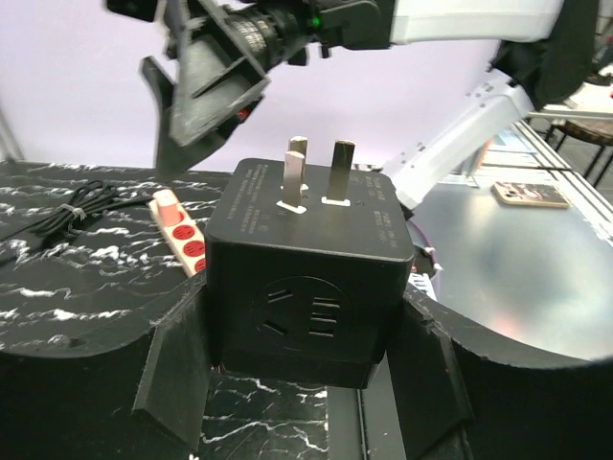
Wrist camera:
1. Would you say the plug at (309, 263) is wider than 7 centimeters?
no
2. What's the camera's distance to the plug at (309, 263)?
10.0 centimeters
